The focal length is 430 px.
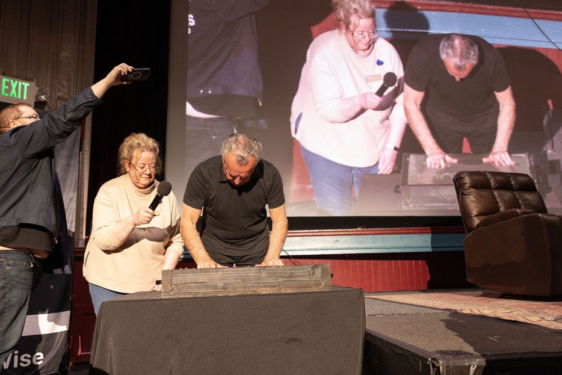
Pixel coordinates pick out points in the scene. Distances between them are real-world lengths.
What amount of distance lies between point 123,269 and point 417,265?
114 inches

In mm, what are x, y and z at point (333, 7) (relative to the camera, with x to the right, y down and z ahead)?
(503, -1717, 4059)

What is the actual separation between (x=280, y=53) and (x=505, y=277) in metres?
2.62

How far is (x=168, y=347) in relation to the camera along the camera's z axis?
1220mm

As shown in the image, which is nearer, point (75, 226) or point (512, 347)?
point (512, 347)

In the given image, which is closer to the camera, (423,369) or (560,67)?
(423,369)

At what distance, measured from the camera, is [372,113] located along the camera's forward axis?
12.9 feet

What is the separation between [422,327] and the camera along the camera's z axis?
1785mm

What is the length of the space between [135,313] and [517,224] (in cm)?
270

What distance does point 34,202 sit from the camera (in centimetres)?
165

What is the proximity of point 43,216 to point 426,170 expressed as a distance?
3.21 meters

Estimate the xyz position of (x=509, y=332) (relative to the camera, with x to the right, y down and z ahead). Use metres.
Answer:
(0.88, 0.55, 1.63)

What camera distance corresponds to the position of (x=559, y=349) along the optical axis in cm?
129

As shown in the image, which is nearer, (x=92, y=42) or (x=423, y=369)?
(x=423, y=369)

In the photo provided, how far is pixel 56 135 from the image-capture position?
1.61m

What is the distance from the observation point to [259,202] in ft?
6.71

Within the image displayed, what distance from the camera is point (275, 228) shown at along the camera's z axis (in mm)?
2031

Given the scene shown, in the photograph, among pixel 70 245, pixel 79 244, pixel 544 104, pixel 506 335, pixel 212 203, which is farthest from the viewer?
pixel 544 104

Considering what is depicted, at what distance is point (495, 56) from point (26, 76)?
13.9 feet

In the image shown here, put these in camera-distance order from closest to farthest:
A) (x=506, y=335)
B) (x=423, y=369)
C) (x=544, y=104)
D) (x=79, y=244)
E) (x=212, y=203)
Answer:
(x=423, y=369) → (x=506, y=335) → (x=212, y=203) → (x=79, y=244) → (x=544, y=104)

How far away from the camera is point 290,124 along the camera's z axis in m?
3.84

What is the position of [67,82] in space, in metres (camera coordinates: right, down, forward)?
(-1.72, -0.84, 3.43)

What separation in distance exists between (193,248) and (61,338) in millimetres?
1439
